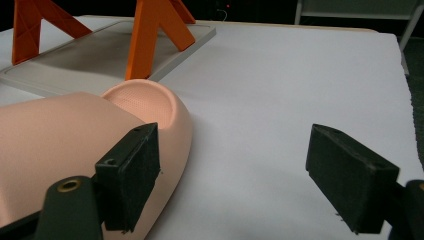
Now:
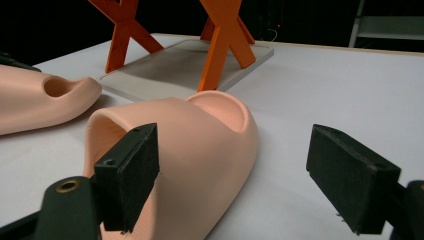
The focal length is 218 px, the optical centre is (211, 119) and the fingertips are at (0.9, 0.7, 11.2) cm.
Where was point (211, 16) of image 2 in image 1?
out of view
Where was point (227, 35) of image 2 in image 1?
[154, 12]
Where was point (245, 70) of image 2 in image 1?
[184, 53]
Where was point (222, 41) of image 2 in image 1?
[149, 20]
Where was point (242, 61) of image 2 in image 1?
[179, 43]
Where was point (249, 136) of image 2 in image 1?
[178, 131]
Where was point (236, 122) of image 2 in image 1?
[165, 115]
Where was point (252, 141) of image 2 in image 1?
[183, 136]
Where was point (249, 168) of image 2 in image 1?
[182, 167]
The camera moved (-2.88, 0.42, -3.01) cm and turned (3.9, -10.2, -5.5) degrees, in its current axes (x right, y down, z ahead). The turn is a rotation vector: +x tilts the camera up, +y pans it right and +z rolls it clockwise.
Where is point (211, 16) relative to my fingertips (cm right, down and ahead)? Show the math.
Match in image 1: out of view, so can't triangulate
Estimated depth ≈ 25.5 cm
Right of the camera ≈ 0.0 cm
Down from the camera ≈ -12.2 cm
From the fingertips = (right, down, depth) - fingertips = (0.0, -12.2, 25.5) - (0.9, 0.7, 11.2) = (-0.9, -12.9, 14.3) cm
Is that point where the fingertips would close? no
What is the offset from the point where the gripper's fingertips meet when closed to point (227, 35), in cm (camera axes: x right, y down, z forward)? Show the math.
Match in image 1: (154, 12)
Lens distortion: small
Corrected for the turn = (154, 12) rotated by (-3.9, 10.2, 5.5) degrees = (204, 29)
Parallax in x = 204 - 227 = -23 px
Pixels from centre = 204 - 211 = -7 px
Depth = (focal length · move right - pixels from centre · move ahead) / parallax = (218 · (-2.88) - (-7) · (-3.01)) / (-23) = (-627.84 - 21.07) / (-23) = -648.91 / (-23) = 28.2 cm
Right of the camera ≈ 2.0 cm
Down from the camera ≈ -11.0 cm
From the fingertips = (right, down, depth) - fingertips = (2.0, -11.0, 28.2) - (0.9, 0.7, 11.2) = (1.1, -11.7, 17.0) cm
Is that point where the fingertips would close? no
